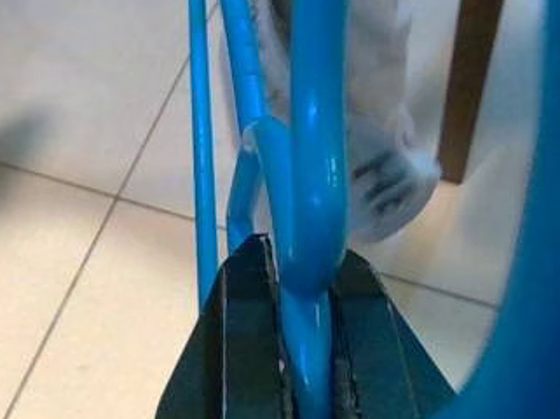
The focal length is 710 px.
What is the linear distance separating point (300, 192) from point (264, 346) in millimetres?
17

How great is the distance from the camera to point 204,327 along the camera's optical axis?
0.080 m

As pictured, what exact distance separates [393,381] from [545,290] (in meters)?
0.026

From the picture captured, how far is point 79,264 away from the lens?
0.964 meters

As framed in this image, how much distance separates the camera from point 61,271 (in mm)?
959

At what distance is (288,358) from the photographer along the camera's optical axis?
7.6cm

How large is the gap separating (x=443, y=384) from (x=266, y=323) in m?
0.019

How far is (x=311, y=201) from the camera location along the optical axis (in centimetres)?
7.5

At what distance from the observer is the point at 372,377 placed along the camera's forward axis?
0.072m

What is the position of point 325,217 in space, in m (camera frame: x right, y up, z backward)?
(0.005, -0.001, -0.075)

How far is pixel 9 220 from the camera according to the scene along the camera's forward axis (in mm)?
1014

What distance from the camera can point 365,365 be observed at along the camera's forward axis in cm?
7.3

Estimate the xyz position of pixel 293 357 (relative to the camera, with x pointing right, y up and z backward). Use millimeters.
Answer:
(1, -15, -76)

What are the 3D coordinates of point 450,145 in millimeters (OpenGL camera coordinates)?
(199, 76, -836)

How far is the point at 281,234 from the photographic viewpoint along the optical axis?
78mm
